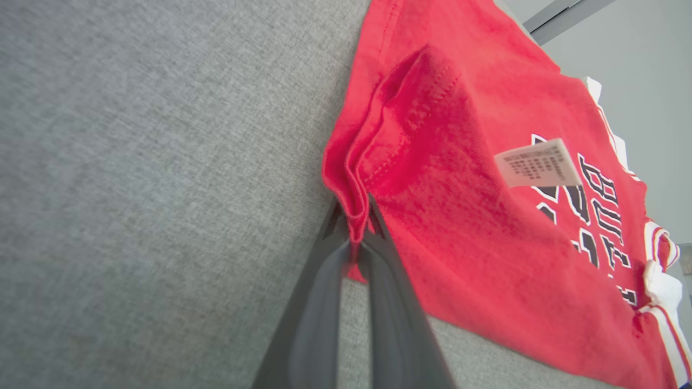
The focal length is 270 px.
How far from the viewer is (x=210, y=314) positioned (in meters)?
0.079

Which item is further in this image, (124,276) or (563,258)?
(563,258)

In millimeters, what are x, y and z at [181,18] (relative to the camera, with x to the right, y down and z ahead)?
(-58, -60, 91)

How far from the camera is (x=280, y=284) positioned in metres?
0.089

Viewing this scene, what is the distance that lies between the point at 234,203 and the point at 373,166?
0.054 meters

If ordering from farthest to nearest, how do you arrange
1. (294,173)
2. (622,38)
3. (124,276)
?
(622,38) → (294,173) → (124,276)

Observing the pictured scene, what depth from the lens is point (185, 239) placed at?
7.9 centimetres

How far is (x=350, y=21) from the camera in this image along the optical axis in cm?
12.9

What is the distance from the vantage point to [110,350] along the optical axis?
0.224 ft

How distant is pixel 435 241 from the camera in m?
0.117

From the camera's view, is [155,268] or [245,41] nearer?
[155,268]

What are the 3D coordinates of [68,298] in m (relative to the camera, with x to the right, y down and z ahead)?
(-0.074, 0.030, 0.066)

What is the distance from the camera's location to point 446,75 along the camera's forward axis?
10.5 cm

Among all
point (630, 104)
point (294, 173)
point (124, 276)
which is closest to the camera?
point (124, 276)

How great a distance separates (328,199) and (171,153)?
55 millimetres

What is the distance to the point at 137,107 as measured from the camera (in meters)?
0.079

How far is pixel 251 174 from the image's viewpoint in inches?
3.58

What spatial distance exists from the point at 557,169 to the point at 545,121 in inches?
4.75

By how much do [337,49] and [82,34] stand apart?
9.0 cm

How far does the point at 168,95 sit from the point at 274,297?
0.075 m

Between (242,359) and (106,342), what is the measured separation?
0.123 feet

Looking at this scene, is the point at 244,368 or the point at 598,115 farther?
the point at 598,115

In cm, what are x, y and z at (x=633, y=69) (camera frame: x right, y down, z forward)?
(66.3, -26.8, 56.6)
